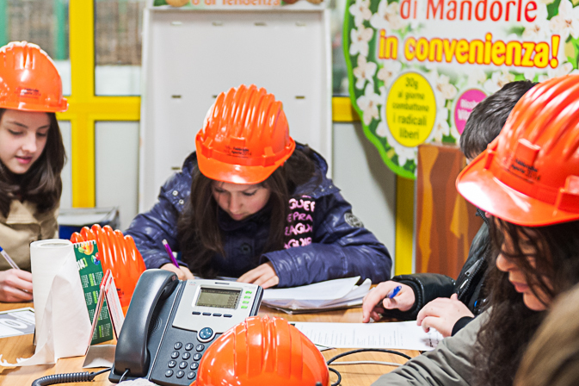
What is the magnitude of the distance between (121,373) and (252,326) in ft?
1.24

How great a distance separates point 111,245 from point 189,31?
2.57 meters

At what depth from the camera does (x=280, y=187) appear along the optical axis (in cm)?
310

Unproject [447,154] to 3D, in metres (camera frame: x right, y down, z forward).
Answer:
(0.66, -0.16, 4.25)

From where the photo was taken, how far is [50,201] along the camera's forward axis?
3.34 m

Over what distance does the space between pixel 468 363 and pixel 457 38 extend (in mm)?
2728

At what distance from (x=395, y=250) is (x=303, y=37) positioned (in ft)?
3.90

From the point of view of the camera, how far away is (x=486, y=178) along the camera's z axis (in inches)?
63.1

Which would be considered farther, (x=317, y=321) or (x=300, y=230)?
(x=300, y=230)

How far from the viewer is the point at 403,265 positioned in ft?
16.7

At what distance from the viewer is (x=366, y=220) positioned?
5.11 meters

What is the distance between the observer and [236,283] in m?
2.13

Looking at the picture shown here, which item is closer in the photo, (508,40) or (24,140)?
(24,140)

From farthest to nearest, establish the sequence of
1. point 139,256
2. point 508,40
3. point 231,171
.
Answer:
point 508,40 → point 231,171 → point 139,256

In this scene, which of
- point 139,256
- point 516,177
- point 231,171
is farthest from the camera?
point 231,171

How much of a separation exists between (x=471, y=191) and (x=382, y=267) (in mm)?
1497

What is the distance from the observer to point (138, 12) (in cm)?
504

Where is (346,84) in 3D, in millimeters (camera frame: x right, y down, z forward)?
(283, -547, 5100)

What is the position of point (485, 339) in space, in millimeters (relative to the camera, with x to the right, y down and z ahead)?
(336, 252, 1718)

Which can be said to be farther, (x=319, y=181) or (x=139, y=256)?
(x=319, y=181)

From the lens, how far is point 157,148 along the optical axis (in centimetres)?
479

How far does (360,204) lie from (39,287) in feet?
10.2

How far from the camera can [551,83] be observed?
1.57 metres
